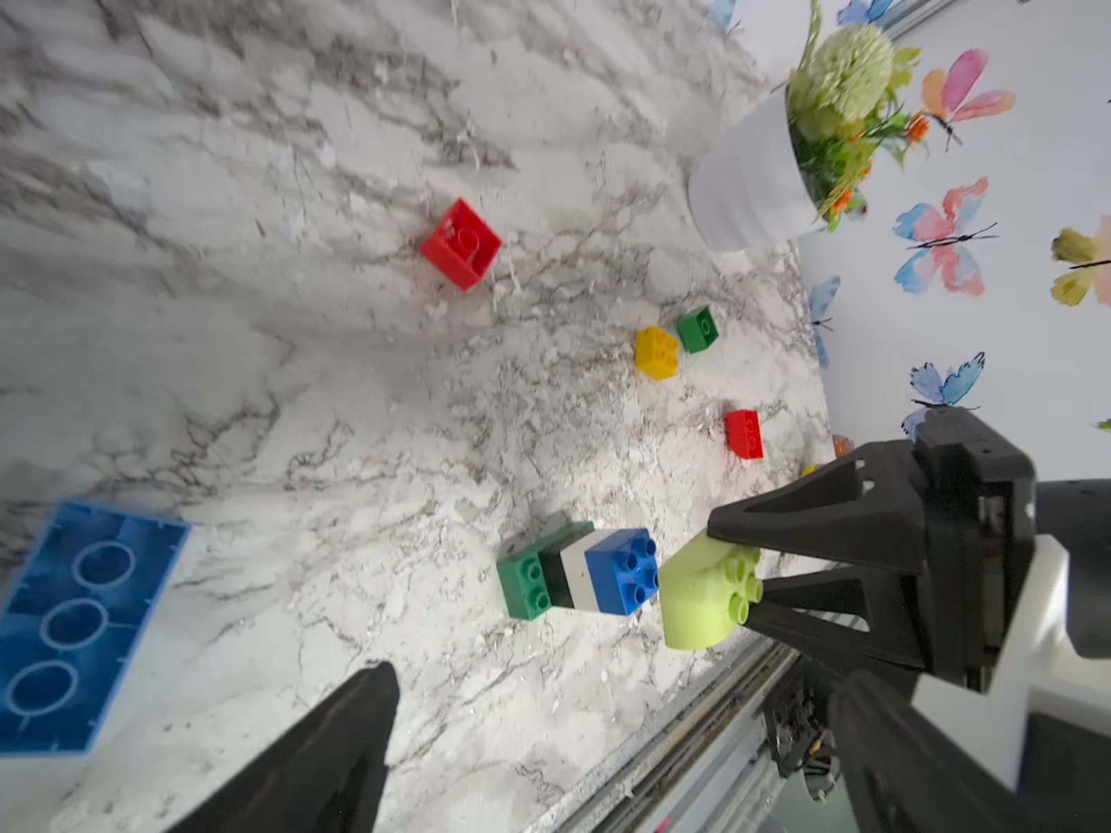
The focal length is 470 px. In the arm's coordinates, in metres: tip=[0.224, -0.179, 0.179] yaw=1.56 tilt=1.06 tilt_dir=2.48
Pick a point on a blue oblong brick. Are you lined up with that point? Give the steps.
Blue oblong brick: pixel (61, 626)
Going straight down, the gripper lands at: (331, 633)
Offset right in the image ≈ -0.080 m
Offset up in the image ≈ 0.009 m
Image right, in the arm's axes = (cos(yaw), sin(yaw)) = (cos(1.56), sin(1.56)) = (0.011, 1.000)
Image up, in the arm's axes = (-sin(yaw), cos(yaw)) = (-1.000, 0.011)
Move = offset right × image right + offset up × image up = -0.080 × (0.011, 1.000) + 0.009 × (-1.000, 0.011) = (-0.010, -0.080) m
Target = tip + move = (0.224, -0.179) + (-0.010, -0.080) = (0.214, -0.259) m
Length of the move = √((-0.010)² + (-0.080)²) = 0.081 m
Lined up (within 0.02 m)? 0.081 ≥ 0.02, so no
